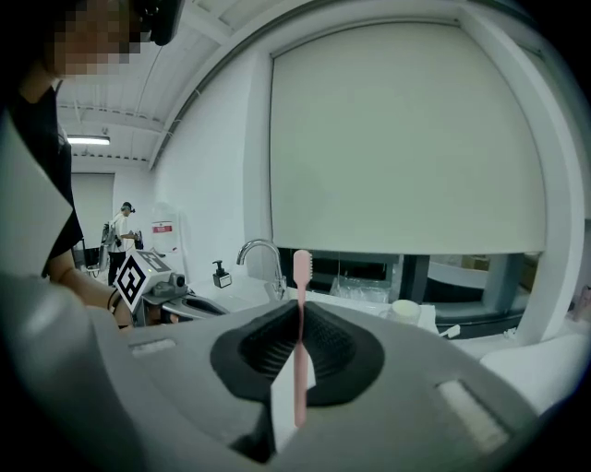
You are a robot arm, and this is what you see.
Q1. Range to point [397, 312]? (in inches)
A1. 11.5

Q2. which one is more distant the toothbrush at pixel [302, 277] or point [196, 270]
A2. point [196, 270]

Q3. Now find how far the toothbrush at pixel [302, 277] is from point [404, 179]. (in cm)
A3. 61.2

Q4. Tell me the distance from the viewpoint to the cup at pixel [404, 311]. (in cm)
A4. 28.6

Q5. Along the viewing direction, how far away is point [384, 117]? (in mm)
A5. 464

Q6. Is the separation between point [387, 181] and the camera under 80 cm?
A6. yes

